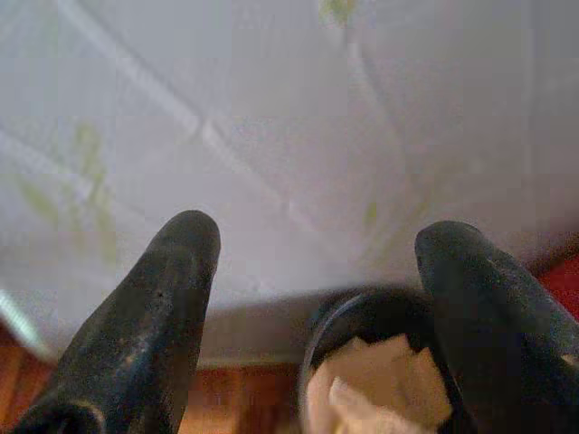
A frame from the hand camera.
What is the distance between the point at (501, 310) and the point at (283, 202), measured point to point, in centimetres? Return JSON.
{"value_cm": 26.0}
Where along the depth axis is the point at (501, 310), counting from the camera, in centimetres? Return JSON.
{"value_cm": 6.4}
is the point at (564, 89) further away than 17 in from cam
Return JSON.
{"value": false}
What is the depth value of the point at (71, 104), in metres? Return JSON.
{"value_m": 0.227}
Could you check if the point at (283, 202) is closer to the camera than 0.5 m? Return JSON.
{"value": true}
